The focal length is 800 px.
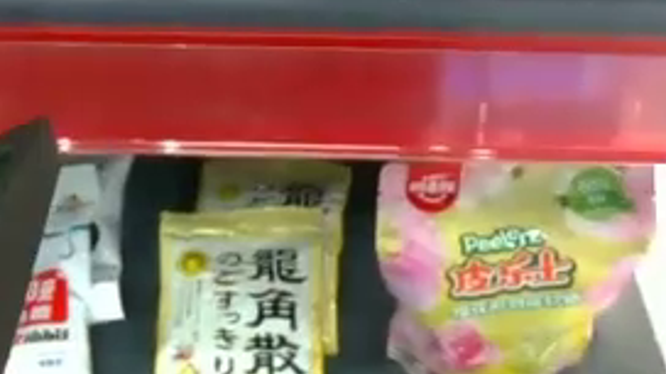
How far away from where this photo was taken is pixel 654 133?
0.259 metres

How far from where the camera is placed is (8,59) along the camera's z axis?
24.4 cm

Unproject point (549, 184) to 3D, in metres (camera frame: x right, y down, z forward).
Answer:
(0.141, -0.001, 0.524)

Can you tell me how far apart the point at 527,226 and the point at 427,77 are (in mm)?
300

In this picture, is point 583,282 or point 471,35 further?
point 583,282

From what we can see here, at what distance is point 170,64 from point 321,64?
47mm

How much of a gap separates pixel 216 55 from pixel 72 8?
0.048 metres

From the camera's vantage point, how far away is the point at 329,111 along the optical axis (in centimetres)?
25.2

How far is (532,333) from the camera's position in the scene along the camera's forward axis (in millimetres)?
582

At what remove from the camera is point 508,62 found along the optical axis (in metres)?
0.246

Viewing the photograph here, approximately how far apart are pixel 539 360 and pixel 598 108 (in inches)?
15.76

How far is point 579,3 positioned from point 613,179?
30.3 cm

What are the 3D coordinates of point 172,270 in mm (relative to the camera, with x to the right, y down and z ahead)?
(-131, 69, 653)

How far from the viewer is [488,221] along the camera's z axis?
52.5 centimetres

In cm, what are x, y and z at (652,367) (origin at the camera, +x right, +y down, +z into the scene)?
(48.5, 27.6, 123.2)

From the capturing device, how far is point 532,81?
24.9cm

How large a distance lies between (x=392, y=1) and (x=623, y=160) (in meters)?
0.091

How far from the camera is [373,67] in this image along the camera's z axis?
0.804ft

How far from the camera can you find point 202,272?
651mm

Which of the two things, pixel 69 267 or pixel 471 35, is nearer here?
pixel 471 35
